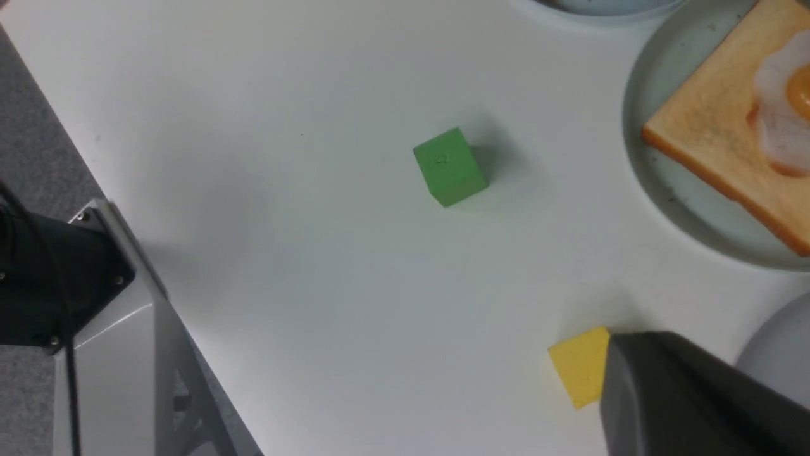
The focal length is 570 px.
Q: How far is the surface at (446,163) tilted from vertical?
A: roughly 88°
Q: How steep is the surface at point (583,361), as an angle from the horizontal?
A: roughly 6°
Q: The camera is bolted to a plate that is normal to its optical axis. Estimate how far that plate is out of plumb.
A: roughly 67°
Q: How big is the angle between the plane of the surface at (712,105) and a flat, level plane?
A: roughly 1°
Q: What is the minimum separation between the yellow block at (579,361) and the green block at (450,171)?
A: roughly 4.5 inches
